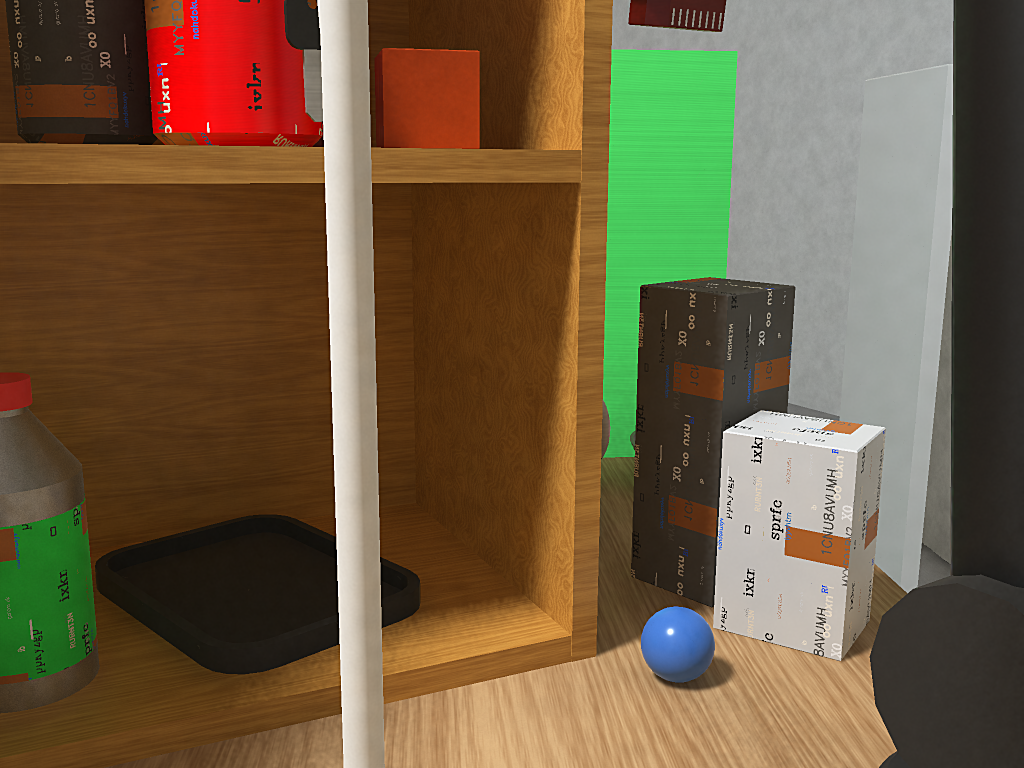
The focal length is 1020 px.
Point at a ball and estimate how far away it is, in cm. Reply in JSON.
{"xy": [677, 644], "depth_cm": 53.7}
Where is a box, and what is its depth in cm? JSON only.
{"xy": [685, 411], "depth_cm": 64.2}
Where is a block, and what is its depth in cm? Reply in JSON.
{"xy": [427, 98], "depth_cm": 52.1}
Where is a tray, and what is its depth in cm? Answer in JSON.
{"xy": [243, 591], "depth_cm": 62.4}
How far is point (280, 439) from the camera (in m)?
0.74
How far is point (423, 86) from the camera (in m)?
0.52
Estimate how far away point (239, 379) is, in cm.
71.9
